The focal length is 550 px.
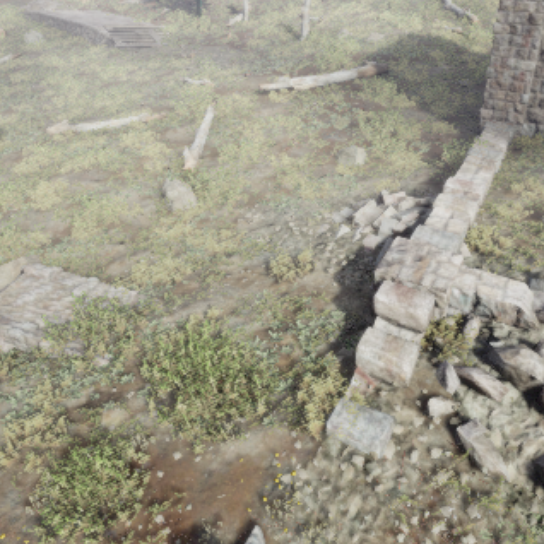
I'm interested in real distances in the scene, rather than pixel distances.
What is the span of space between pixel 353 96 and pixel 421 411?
48.8ft

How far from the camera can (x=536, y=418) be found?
7753 mm

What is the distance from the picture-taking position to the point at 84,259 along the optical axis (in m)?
13.6

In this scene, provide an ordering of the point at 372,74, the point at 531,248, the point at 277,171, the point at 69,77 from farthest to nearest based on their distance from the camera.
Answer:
the point at 69,77, the point at 372,74, the point at 277,171, the point at 531,248

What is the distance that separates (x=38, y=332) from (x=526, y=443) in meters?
8.34

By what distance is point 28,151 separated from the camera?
18.6m

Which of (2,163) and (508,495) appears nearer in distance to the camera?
(508,495)

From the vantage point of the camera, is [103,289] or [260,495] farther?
[103,289]

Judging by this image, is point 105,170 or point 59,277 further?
point 105,170

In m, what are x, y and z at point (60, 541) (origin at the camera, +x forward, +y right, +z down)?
(7.52, -2.56, 3.24)

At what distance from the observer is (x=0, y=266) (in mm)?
13077

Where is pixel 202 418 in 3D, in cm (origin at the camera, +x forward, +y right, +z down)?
(867, -99, 211)

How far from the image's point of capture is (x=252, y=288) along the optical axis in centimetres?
1125

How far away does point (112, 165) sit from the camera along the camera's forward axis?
55.3 ft

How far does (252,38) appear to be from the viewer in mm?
30179

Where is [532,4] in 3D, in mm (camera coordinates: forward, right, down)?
(14118, 7412, -7591)

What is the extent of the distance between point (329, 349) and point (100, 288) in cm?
512

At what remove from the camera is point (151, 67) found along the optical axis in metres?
27.0

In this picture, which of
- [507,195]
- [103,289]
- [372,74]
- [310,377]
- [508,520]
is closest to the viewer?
[508,520]

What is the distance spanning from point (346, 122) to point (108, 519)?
14.4 meters

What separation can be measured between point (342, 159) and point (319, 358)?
28.5 ft

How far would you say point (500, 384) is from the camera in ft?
26.2

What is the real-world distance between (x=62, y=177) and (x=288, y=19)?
21.7 m
